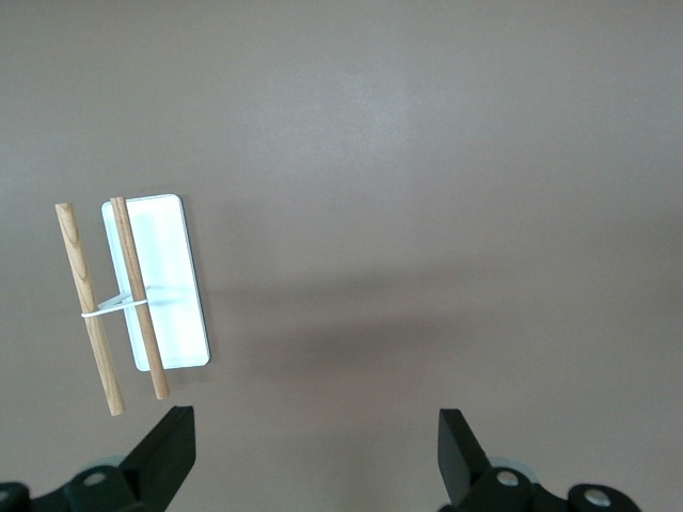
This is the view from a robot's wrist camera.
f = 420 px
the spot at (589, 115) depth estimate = 0.515 m.
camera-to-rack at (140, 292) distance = 0.467 m.
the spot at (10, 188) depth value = 0.553 m.
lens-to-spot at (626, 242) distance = 0.541 m.
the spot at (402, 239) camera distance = 0.549 m.
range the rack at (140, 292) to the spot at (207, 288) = 0.110 m.
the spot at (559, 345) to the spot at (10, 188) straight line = 0.778 m.
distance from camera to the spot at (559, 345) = 0.567 m.
